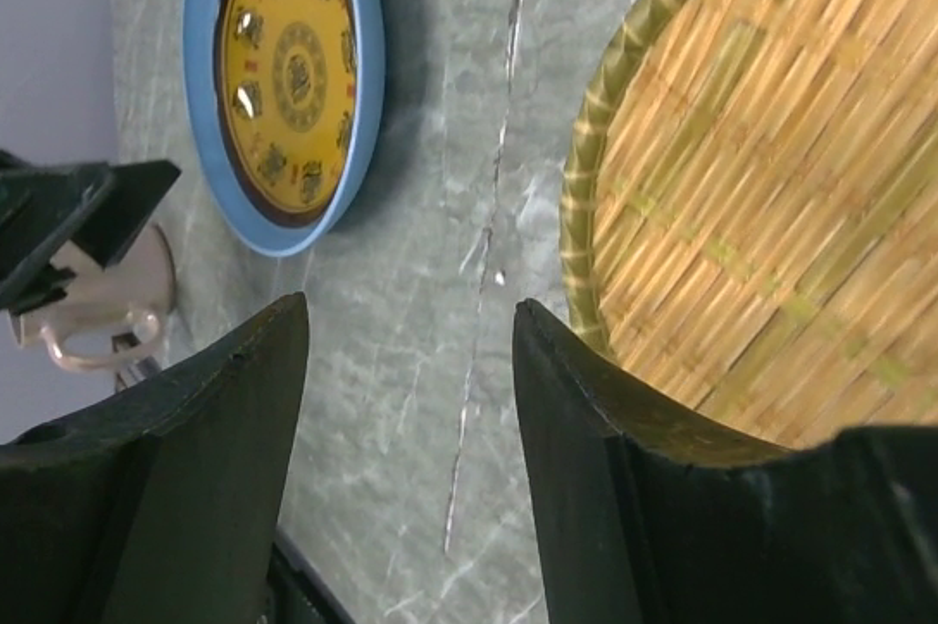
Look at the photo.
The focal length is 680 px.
Query: Is the woven straw plate @ column 764, row 242 most distant from the left or right edge of the photo? Format: JSON
Result: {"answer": "left"}
Query: Which side edge, left or right, would the woven straw plate @ column 764, row 242 leave the frame through if it took the shortest horizontal path out? Format: JSON
Result: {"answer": "right"}
